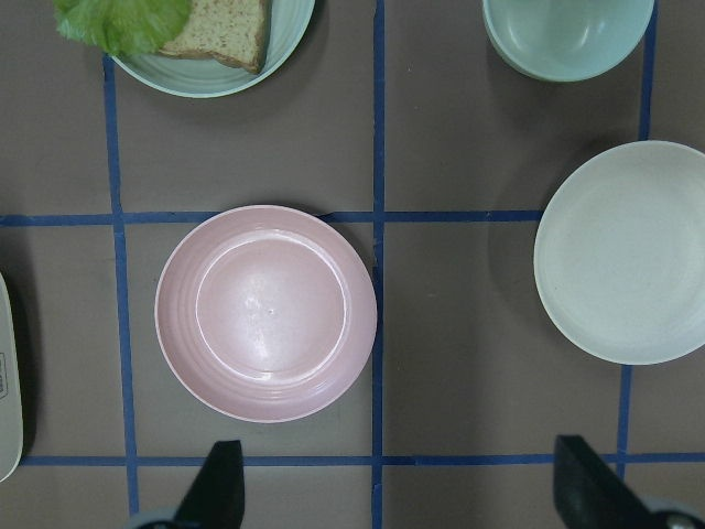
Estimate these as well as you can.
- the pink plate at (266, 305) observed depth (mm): 490
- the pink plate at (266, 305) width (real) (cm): 20
